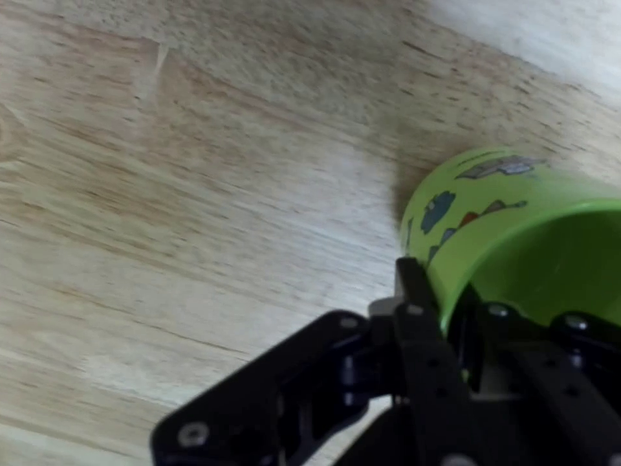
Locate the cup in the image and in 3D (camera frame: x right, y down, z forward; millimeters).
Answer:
[491, 185], at (62, -16, 158)

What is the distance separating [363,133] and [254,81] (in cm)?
5.5

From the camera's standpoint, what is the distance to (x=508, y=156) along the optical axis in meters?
0.187

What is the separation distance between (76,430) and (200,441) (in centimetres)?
27.4

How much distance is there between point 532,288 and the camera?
0.717 ft

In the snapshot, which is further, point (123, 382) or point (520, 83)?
point (123, 382)

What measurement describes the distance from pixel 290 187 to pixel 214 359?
0.379 ft

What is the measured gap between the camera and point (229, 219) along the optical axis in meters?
0.244

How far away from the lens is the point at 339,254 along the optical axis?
24.8cm

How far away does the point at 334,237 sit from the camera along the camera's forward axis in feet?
0.800

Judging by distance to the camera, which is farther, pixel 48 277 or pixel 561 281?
pixel 48 277

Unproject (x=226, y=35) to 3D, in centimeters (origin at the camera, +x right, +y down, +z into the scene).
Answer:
(-3.6, -8.6, 21.0)

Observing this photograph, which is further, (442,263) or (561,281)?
(561,281)

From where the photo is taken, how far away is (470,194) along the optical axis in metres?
0.161

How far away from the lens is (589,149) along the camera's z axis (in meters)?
0.217

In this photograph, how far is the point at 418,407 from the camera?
8.2 centimetres

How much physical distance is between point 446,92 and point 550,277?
3.90 inches

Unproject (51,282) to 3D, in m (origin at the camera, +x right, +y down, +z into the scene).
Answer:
(-0.139, 0.027, 0.267)
